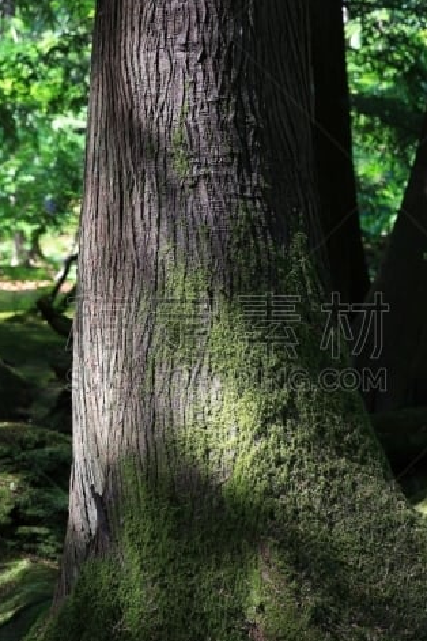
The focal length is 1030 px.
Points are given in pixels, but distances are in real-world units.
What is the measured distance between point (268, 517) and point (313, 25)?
6453mm

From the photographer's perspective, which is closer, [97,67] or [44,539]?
[97,67]

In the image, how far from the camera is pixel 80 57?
42.8 ft

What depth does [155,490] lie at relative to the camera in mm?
3369

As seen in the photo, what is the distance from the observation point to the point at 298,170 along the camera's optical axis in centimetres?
361

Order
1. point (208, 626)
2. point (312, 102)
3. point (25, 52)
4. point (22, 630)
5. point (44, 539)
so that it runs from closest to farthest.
point (208, 626)
point (312, 102)
point (22, 630)
point (44, 539)
point (25, 52)

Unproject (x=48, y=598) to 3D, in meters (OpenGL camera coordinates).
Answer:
(-0.83, -1.40, -5.18)

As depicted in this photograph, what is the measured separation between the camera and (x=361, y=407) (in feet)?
11.7

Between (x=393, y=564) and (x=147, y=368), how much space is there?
40.4 inches

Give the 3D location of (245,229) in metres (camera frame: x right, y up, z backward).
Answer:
(0.11, 0.30, -3.44)

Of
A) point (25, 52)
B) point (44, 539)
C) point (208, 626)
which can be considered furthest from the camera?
point (25, 52)

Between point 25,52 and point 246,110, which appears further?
point 25,52

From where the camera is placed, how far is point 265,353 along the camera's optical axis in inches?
133

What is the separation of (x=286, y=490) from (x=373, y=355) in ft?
17.0

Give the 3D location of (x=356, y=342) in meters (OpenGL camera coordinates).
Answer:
(1.18, -0.18, -8.49)

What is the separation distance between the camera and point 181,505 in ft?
10.9

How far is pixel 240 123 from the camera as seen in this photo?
347cm

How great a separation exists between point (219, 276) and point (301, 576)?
1.00 m

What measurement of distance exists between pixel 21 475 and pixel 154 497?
3.26 m

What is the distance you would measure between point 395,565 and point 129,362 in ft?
3.59

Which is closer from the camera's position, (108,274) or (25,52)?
(108,274)

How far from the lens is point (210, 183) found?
342cm

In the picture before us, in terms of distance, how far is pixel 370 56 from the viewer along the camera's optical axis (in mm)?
11070
